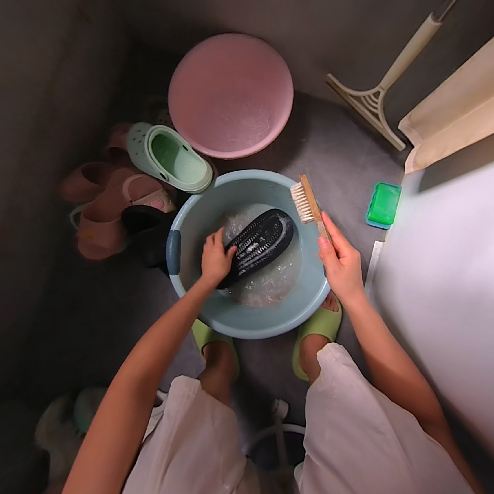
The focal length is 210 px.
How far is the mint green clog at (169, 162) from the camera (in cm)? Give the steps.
Opposite edges: (126, 134), (212, 177)
True span ≈ 22.0 cm
Span in the image = √((212 - 126)² + (177 - 134)²) = 96 px
Depth = focal length · true span / span in the image = 210 · 22.0 / 96 = 48.1 cm
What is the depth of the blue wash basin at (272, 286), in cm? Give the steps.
Opposite edges: (247, 169), (247, 340)
True span ≈ 43.2 cm
Span in the image = 340 - 169 = 171 px
Depth = focal length · true span / span in the image = 210 · 43.2 / 171 = 53.1 cm
